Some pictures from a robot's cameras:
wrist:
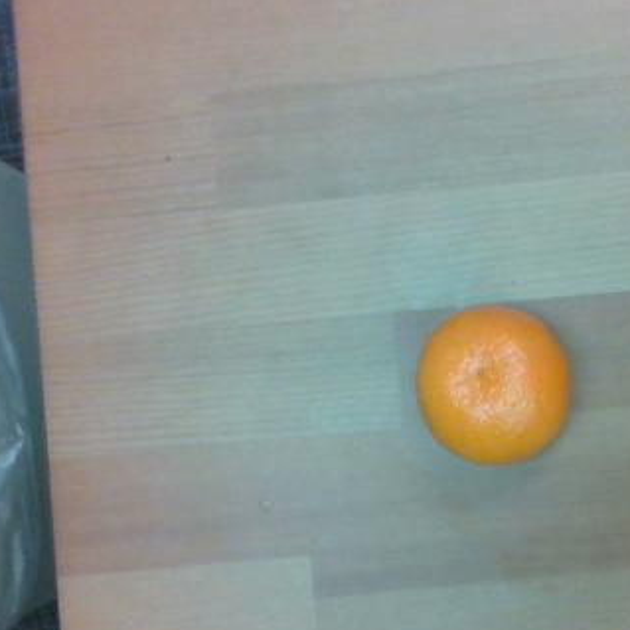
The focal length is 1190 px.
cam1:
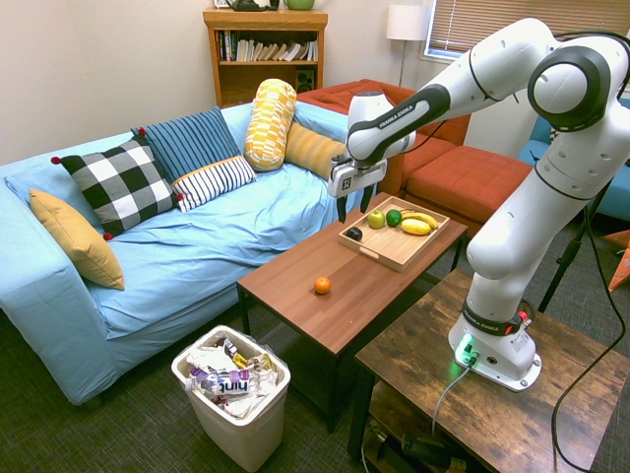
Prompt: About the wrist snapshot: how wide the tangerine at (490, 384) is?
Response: Best guess: 2.0 inches.

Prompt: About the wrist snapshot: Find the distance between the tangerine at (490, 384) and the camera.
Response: It's 14.7 inches away.

